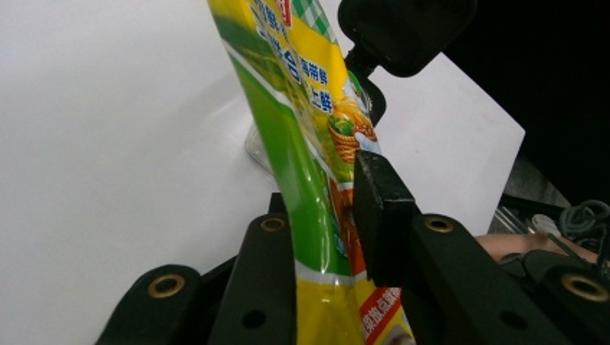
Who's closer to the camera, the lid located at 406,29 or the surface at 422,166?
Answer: lid located at 406,29
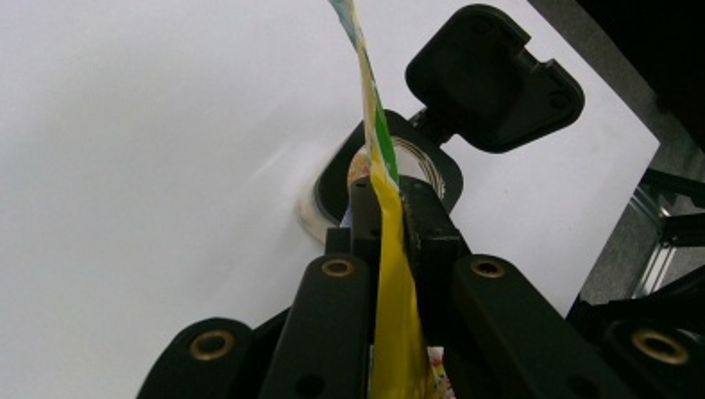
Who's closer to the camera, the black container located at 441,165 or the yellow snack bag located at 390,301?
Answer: yellow snack bag
